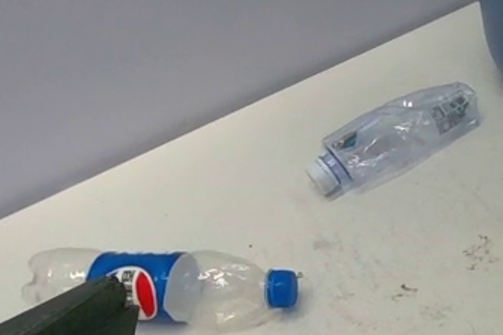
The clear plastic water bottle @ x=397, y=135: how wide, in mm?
64
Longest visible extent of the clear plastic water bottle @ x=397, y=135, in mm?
179
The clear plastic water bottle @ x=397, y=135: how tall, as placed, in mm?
38
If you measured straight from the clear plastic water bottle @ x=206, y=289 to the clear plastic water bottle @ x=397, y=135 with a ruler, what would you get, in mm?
232
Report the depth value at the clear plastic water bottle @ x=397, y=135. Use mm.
618
